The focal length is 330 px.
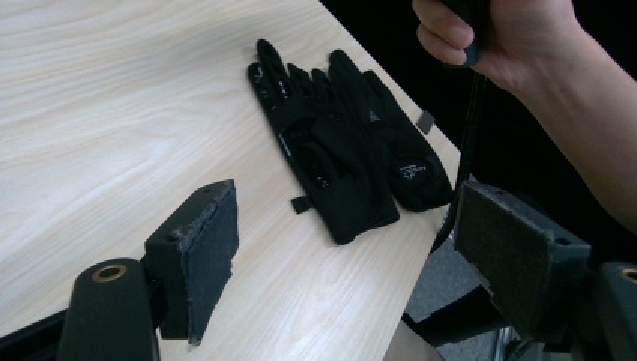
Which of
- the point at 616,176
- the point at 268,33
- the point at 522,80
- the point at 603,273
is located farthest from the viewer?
the point at 268,33

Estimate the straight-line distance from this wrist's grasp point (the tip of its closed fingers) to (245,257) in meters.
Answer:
0.143

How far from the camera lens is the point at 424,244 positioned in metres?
0.335

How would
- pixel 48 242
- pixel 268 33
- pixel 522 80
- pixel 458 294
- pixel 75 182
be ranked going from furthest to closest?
1. pixel 458 294
2. pixel 268 33
3. pixel 522 80
4. pixel 75 182
5. pixel 48 242

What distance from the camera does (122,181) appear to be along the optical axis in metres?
0.215

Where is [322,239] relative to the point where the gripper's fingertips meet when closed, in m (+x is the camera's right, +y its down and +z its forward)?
(-0.007, 0.042, 0.160)

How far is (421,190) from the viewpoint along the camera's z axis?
0.350 m

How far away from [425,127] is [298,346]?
0.324m

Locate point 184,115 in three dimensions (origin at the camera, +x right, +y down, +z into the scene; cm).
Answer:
(-10.8, -5.2, 26.0)

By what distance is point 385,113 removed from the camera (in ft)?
1.262

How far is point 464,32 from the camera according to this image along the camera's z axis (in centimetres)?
20.0

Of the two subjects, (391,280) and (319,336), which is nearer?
(319,336)

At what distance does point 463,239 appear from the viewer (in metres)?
0.099

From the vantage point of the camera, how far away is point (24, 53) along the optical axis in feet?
0.719

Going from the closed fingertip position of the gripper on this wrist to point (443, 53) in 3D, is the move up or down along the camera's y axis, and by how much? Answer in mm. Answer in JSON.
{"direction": "up", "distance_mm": 92}

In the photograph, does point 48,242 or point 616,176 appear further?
point 616,176

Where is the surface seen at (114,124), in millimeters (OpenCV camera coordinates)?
(-144, -40, 229)

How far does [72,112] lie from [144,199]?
0.252 feet

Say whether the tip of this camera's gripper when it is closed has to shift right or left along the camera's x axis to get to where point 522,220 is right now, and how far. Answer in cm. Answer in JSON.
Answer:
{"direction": "right", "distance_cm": 3.8}

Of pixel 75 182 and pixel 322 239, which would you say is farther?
pixel 322 239

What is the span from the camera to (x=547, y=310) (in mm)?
71

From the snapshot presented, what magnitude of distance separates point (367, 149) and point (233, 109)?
0.443ft

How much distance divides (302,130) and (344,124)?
51mm

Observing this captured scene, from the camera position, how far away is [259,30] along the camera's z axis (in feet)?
1.166

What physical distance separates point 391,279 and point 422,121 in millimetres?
238

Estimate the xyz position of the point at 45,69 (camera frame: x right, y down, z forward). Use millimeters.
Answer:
(-187, -76, 221)

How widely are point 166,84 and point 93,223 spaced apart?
0.410 feet
